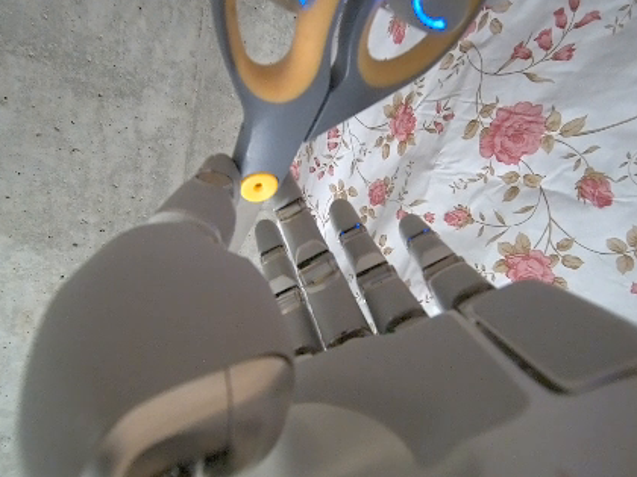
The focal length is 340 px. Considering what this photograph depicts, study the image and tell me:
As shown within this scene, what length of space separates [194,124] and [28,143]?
1.028 ft

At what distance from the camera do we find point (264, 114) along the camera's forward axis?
112 mm

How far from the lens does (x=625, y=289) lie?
43.3 centimetres

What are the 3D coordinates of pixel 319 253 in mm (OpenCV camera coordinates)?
(0, 6, 136)

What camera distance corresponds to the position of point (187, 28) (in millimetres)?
704

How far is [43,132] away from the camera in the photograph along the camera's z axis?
0.592 meters

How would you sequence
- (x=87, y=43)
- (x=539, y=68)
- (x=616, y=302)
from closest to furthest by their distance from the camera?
(x=616, y=302)
(x=539, y=68)
(x=87, y=43)

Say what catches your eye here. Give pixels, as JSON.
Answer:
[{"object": "scissors", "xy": [326, 59]}]

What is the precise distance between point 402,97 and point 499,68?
165 mm

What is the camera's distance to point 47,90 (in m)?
0.579

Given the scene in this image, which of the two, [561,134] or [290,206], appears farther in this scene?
[561,134]

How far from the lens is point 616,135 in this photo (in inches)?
16.97

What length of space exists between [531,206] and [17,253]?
88.8 centimetres

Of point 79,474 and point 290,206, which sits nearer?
point 79,474

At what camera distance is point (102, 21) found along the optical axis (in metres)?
0.604

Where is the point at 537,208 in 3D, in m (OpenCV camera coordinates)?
(0.302, -0.037, 0.486)

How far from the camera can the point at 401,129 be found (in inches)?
25.67

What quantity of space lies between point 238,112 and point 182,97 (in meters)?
0.145
